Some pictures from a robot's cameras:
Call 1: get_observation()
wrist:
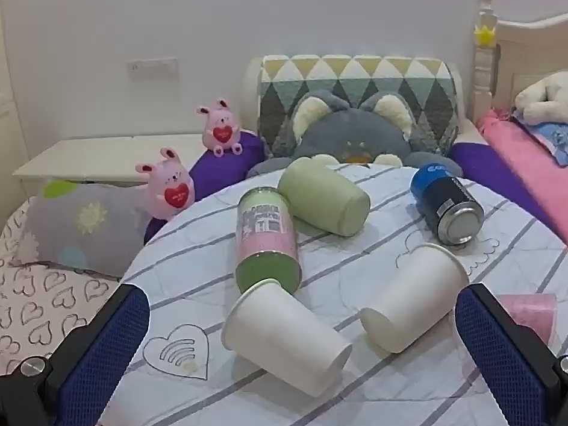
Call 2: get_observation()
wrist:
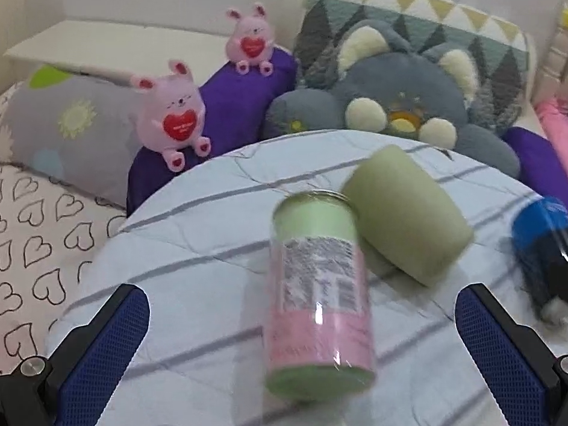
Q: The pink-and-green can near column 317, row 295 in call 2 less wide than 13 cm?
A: Yes
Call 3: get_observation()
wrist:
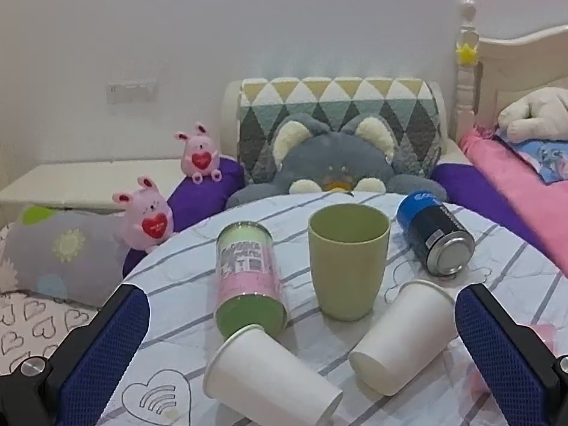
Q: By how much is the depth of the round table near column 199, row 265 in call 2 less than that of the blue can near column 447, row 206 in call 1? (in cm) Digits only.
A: 14.4
